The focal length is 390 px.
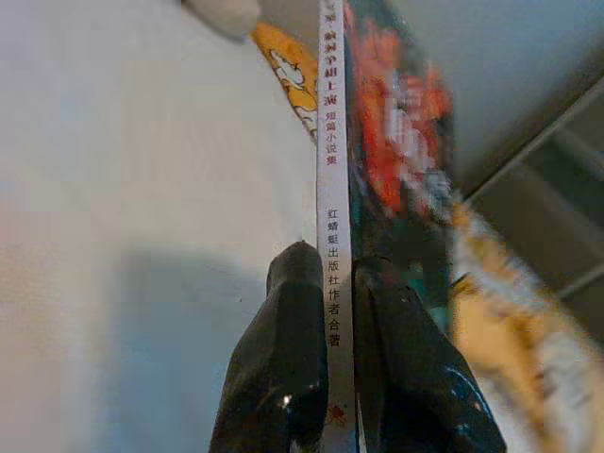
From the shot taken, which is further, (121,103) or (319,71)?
(121,103)

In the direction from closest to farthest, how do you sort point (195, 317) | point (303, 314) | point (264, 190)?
1. point (303, 314)
2. point (195, 317)
3. point (264, 190)

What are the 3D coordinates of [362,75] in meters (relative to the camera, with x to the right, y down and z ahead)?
(0.023, -0.060, 0.152)

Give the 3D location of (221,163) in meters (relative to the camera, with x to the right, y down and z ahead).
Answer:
(-0.108, -0.082, 0.502)

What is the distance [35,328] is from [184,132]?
32.6cm

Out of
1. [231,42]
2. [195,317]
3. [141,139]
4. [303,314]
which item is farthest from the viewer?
[231,42]

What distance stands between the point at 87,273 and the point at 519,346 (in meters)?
0.615

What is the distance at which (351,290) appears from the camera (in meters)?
0.089

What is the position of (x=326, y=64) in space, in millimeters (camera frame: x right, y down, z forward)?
(7, -51, 120)

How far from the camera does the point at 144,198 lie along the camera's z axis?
371 mm

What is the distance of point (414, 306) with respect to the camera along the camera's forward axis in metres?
0.072

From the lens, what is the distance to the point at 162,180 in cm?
40.6

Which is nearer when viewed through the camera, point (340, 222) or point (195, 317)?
point (340, 222)

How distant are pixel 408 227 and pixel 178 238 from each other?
258mm

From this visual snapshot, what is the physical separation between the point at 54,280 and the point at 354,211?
23.0 cm

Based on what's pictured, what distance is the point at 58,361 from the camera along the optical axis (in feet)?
0.741

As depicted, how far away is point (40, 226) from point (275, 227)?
253mm

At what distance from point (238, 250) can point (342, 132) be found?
31.0cm

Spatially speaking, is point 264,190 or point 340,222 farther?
point 264,190

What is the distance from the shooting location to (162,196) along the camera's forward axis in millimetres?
388

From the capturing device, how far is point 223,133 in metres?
0.563

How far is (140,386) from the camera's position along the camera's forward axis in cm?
24.6

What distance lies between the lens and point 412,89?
19.2cm
